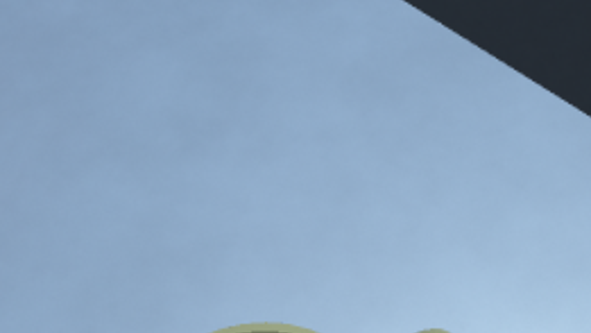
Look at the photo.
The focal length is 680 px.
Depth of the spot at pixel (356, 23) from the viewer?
roughly 40.8 cm
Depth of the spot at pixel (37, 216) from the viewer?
roughly 33.9 cm
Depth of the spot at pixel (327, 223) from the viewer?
roughly 31.5 cm
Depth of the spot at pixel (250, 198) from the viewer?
roughly 33.1 cm
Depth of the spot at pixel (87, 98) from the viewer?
roughly 39.1 cm
